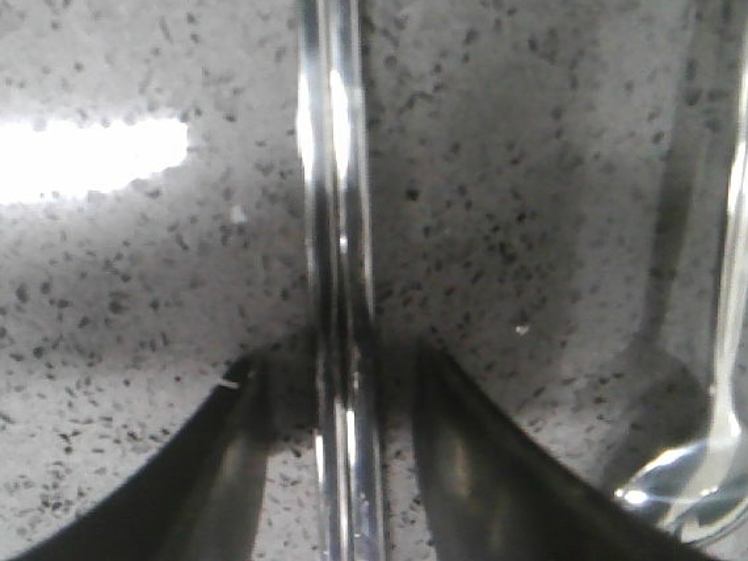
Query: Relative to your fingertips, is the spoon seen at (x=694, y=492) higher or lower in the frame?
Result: lower
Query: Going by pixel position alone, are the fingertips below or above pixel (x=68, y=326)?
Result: below
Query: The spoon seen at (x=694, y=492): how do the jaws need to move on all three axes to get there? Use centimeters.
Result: right 7.7 centimetres, down 3.4 centimetres and forward 1.7 centimetres
